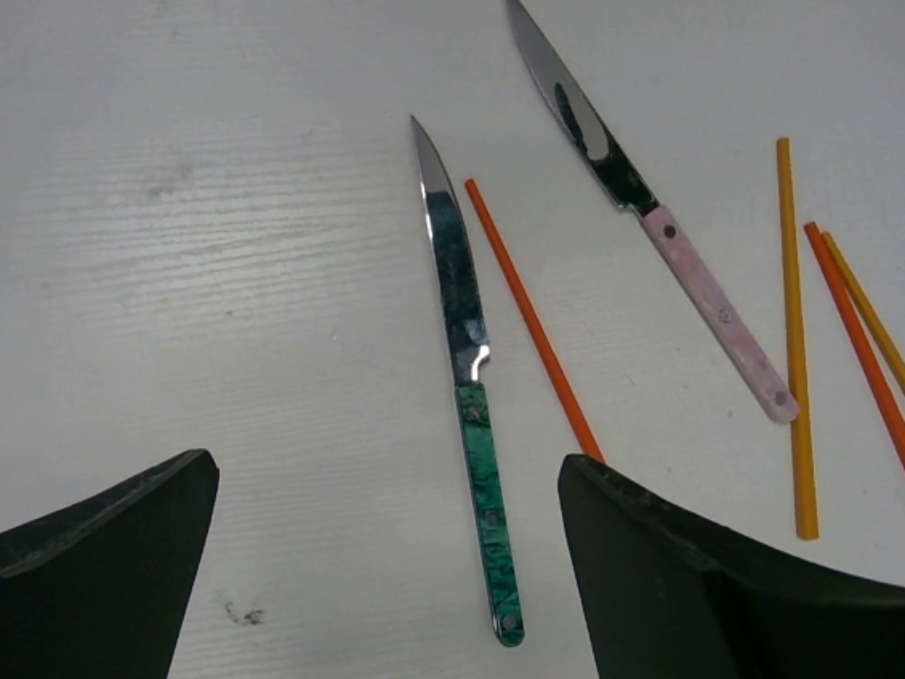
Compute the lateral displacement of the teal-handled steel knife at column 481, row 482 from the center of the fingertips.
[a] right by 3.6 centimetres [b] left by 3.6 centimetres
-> a
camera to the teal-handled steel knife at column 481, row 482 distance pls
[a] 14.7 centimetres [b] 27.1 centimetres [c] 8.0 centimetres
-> b
